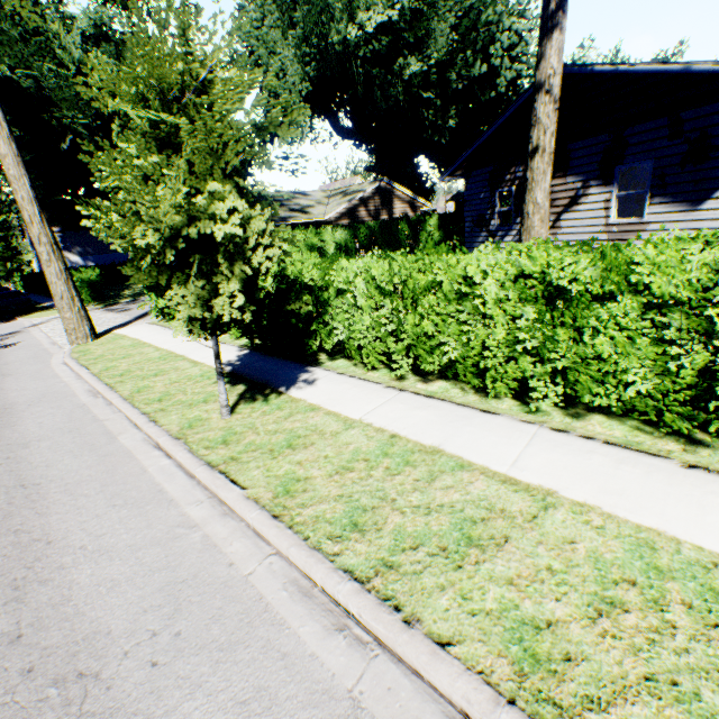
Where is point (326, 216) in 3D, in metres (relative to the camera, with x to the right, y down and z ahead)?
(-2.07, -8.93, 22.42)

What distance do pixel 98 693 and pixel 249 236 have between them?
4.15 m

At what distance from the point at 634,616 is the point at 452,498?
1.58 meters

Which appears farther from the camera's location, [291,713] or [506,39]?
[506,39]

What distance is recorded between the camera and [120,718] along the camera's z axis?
236cm

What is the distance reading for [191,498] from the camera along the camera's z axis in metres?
4.37

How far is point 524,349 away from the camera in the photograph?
5129 mm

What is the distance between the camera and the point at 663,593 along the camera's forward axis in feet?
8.45

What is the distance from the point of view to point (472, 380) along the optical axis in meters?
5.68

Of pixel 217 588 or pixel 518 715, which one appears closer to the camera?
pixel 518 715

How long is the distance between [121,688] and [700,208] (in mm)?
13579

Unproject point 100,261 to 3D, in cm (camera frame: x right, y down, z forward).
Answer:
(-3737, -1418, 5188)

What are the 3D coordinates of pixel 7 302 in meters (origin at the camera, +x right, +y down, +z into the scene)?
(-22.21, -3.58, 22.67)

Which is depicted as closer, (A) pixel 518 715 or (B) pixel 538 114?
(A) pixel 518 715

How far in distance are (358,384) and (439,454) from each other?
2548mm

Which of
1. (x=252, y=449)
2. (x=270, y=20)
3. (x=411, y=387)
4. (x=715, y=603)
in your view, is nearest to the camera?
(x=715, y=603)

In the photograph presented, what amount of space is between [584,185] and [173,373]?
13413mm

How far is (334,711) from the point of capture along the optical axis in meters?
2.27

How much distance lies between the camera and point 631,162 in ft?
33.4

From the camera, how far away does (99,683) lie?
2.57m

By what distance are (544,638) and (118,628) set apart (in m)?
3.27

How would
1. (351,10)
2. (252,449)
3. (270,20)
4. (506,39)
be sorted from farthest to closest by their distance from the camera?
(270,20), (506,39), (351,10), (252,449)

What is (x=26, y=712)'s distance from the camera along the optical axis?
96.7 inches
